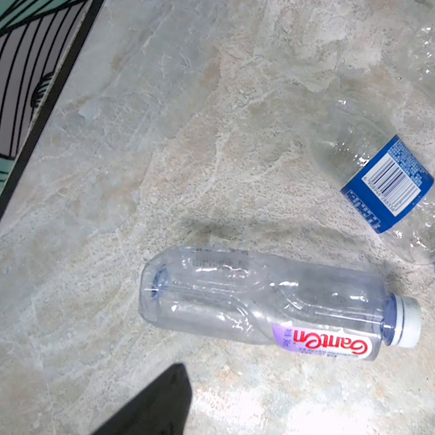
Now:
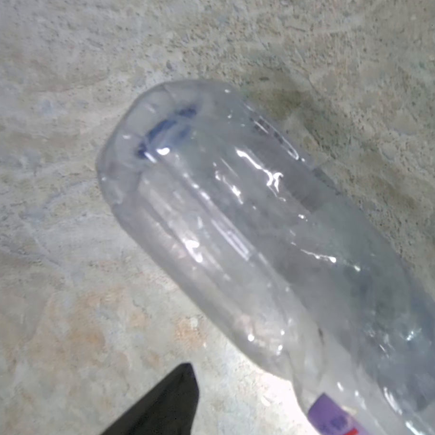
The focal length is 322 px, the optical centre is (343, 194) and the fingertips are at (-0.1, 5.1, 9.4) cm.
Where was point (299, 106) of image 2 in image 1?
[211, 231]
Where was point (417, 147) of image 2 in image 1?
[273, 207]
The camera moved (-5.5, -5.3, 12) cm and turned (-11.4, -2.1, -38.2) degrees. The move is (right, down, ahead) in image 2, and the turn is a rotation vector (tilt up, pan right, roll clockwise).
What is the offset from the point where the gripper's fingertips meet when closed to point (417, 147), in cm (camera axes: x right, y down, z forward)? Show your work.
Match in image 1: (273, 207)
Lens distortion: small
With the camera's turn undone = (273, 207) rotated by (11.4, 2.1, 38.2) degrees = (311, 104)
Shift in x = 311 − 417 = -106 px
Pixels from centre = 311 − 343 = -32 px
Depth = (focal length × move right − pixels from centre × move ahead) ÷ shift = (322 × (-5.5) − (-32) × 12) ÷ (-106) = (-1771 − (-384)) ÷ (-106) = -1387 ÷ (-106) = 13.1 cm
Right of the camera = (x − centre x) × depth ÷ focal length = (417 − 343) × 13.1 ÷ 322 = 3.0 cm
Down from the camera = (y − centre y) × depth ÷ focal length = (147 − 194) × 13.1 ÷ 322 = -1.9 cm
Offset = (right, down, depth) − fingertips = (3.0, -1.9, 13.1) − (-0.1, 5.1, 9.4) = (3.1, -7.0, 3.7) cm
Would the fingertips close on that exact spot? no
